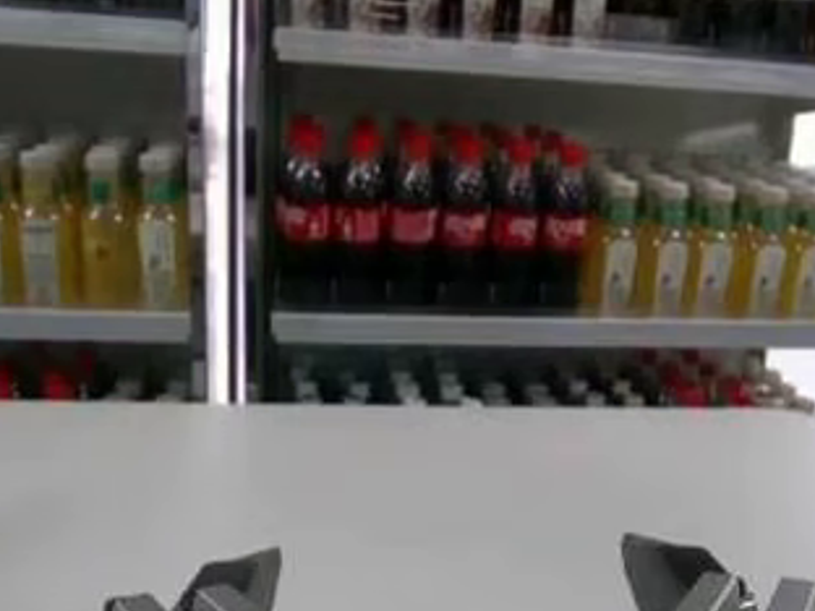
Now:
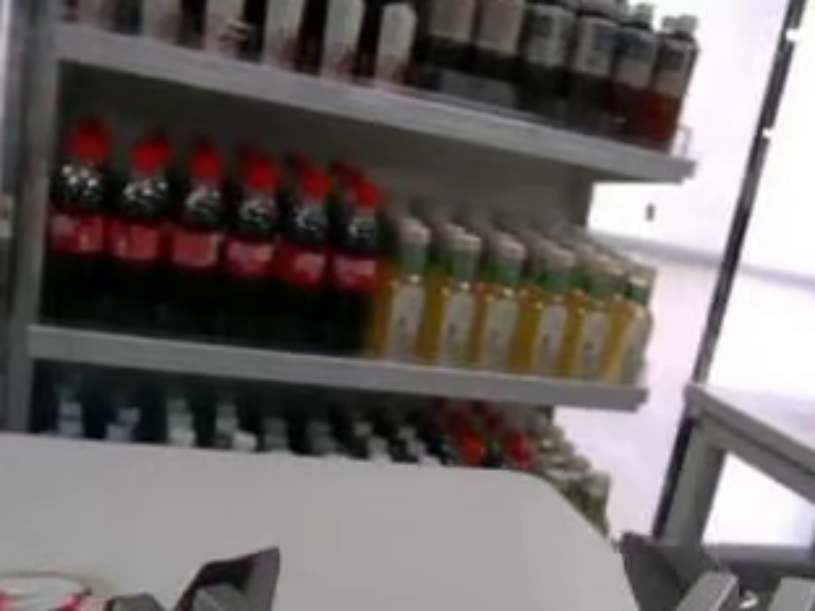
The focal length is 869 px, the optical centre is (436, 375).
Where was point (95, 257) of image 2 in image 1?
[324, 243]
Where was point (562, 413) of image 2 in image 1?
[781, 356]
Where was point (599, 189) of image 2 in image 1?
[803, 119]
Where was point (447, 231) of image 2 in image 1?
[654, 180]
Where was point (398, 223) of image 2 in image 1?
[604, 178]
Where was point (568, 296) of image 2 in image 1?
[783, 233]
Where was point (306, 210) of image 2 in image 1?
[515, 176]
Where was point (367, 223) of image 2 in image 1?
[574, 182]
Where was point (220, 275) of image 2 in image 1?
[439, 248]
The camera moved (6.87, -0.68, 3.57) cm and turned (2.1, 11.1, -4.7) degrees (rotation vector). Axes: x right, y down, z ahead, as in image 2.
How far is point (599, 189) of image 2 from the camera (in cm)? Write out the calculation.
Match in image 1: (803, 119)
Lens distortion: small
Without the rotation = (803, 119) rotated by (-2.1, -11.1, 4.7) degrees = (632, 190)
Shift in x = 632 - 599 = 33 px
Pixels from centre = 632 - 436 = 196 px
Depth = (focal length × move right - pixels from centre × move ahead) / shift = (869 × 6.87 - 196 × 3.57) / 33 = (5970.03 - 699.72) / 33 = 5270.31 / 33 = 159.7 cm
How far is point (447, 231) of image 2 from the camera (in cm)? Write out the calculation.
Match in image 1: (654, 180)
Lens distortion: small
Without the rotation = (654, 180) rotated by (-2.1, -11.1, 4.7) degrees = (494, 230)
Shift in x = 494 - 447 = 47 px
Pixels from centre = 494 - 436 = 58 px
Depth = (focal length × move right - pixels from centre × move ahead) / shift = (869 × 6.87 - 58 × 3.57) / 47 = (5970.03 - 207.06) / 47 = 5762.97 / 47 = 122.6 cm
